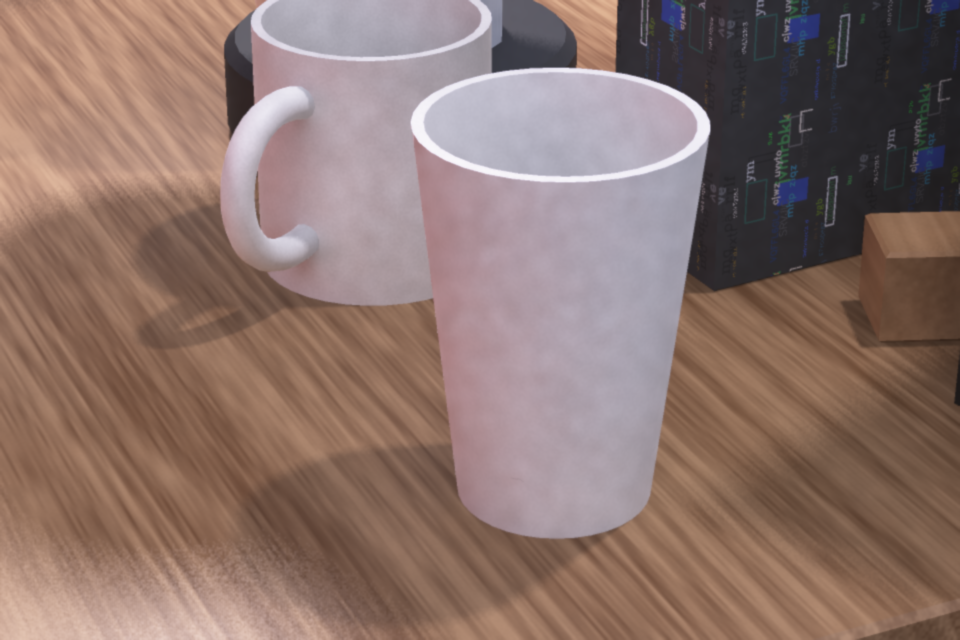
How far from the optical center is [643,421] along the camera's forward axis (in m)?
0.591

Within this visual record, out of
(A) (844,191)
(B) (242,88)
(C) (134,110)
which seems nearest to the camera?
(A) (844,191)

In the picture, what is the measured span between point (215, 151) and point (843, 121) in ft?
0.757

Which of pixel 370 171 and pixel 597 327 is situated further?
pixel 370 171

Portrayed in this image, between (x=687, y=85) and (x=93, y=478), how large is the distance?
0.220m

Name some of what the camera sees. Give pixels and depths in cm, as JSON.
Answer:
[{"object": "mug", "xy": [344, 141], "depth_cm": 69.3}]

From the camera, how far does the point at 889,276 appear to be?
2.245 ft

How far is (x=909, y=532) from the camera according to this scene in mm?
602

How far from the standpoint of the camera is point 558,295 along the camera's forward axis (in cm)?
55.9

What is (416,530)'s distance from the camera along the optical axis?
1.978ft

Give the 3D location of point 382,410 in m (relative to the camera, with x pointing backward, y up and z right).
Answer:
(-0.659, -0.026, -0.028)

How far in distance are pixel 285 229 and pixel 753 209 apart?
145mm

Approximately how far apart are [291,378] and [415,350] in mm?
40

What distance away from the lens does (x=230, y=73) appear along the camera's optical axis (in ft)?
2.677

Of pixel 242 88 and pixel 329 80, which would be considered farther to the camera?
pixel 242 88

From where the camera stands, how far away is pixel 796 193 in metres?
0.725

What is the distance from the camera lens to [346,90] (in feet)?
2.249

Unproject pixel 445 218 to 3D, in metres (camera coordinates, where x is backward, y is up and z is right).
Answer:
(-0.563, 0.025, -0.008)
